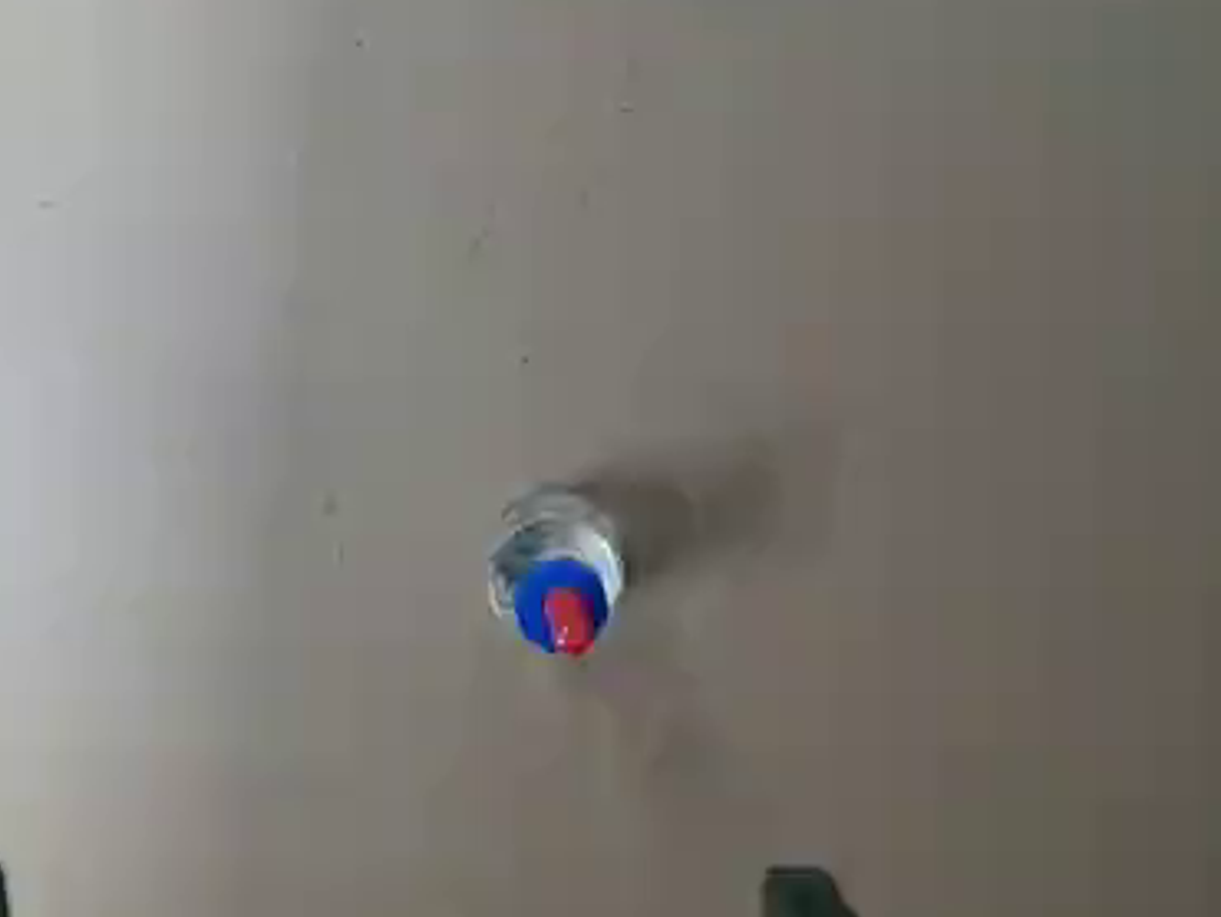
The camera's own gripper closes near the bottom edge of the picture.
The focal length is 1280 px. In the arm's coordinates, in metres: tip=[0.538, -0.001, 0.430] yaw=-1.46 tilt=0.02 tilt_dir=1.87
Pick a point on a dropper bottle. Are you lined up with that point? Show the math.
Dropper bottle: pixel (559, 575)
Going straight down, the gripper lands at: (470, 441)
Offset right in the image ~ 0.035 m
Offset up in the image ~ -0.038 m
Image right, in the arm's axes = (cos(yaw), sin(yaw)) = (cos(-1.46), sin(-1.46)) = (0.111, -0.994)
Image up, in the arm's axes = (-sin(yaw), cos(yaw)) = (0.994, 0.111)
Move = offset right * image right + offset up * image up = 0.035 * (0.111, -0.994) + (-0.038) * (0.994, 0.111) = (-0.034, -0.039) m
Goal = tip + move = (0.538, -0.001) + (-0.034, -0.039) = (0.504, -0.040) m
Length of the move = sqrt((-0.034)**2 + (-0.039)**2) = 0.052 m
Lined up (within 0.02 m)? 0.052 >= 0.02, so no
